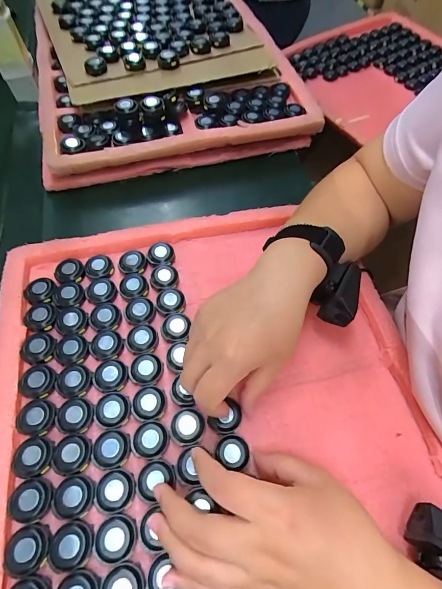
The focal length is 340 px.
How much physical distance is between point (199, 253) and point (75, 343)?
16.2 cm

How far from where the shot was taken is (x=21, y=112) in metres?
0.530

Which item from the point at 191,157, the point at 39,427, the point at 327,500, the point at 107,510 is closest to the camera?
the point at 327,500

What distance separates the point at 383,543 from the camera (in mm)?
214

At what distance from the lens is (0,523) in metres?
0.258

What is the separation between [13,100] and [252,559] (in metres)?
0.664

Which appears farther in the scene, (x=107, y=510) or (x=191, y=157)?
(x=191, y=157)

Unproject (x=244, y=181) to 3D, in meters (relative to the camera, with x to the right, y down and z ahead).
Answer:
(0.037, -0.173, 0.518)

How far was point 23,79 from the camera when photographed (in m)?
0.521

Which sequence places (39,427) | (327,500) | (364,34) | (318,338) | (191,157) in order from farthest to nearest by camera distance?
(364,34) > (191,157) > (318,338) > (39,427) > (327,500)

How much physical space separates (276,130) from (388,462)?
0.410 metres

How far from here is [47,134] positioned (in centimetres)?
44.9

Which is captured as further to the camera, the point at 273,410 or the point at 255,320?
the point at 273,410

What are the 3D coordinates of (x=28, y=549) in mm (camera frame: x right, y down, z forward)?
(-137, 181, 252)

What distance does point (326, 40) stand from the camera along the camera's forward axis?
78.7 cm

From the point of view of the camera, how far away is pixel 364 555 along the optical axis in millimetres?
206

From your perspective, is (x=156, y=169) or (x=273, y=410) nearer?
(x=273, y=410)

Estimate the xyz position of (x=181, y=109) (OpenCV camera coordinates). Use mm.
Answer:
(-52, -250, 456)

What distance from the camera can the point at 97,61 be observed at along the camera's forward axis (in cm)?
46.9

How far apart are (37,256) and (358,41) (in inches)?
34.52

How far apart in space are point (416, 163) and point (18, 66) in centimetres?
56.1

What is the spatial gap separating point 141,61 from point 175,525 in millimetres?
547

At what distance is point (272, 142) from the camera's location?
479mm
